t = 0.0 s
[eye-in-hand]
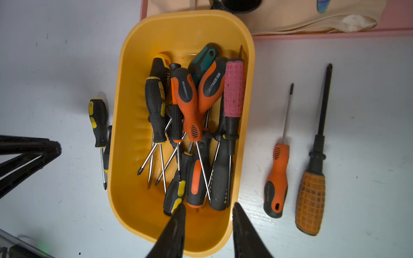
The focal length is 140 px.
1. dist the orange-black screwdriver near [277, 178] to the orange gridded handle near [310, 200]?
~39 mm
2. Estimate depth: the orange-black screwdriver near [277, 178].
173 mm, roughly.
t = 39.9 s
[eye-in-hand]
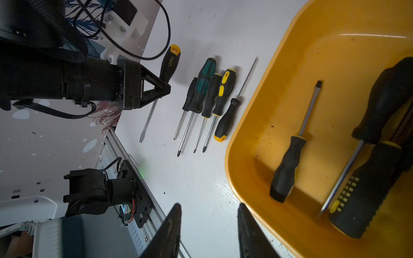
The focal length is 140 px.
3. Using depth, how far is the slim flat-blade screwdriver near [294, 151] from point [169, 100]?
They're about 303 mm apart.
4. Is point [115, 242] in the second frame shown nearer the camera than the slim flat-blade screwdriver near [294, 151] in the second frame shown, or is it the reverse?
The slim flat-blade screwdriver near [294, 151] in the second frame shown is the nearer one.
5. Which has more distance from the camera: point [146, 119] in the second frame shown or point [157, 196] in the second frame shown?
Point [146, 119] in the second frame shown is further away.
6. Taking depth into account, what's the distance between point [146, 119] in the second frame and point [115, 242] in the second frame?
They're about 352 mm apart.
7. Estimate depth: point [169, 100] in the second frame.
Somewhere near 382 mm.
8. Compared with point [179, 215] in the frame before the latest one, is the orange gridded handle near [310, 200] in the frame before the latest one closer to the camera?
no
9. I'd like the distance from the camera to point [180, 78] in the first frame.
Looks like 167 mm.
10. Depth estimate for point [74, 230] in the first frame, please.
That's 294 mm.
